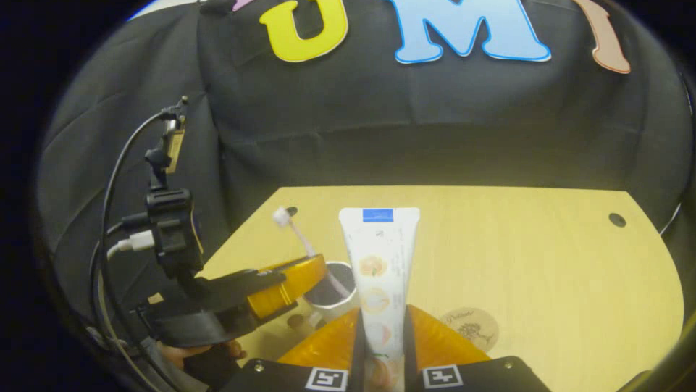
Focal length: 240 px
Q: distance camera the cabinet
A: Can't see any cabinet.
Q: Of the two, the white toothpaste tube and the point at (581, 174), which one is farther back?
A: The point at (581, 174).
Q: How far does the point at (382, 70) sit from the pale wooden desktop at (534, 270)?
A: 59.6cm.
Q: Point to a round brown coaster.
A: (472, 327)
Q: Compute the depth of the point at (340, 259) in camera coordinates.
A: 40.6cm.
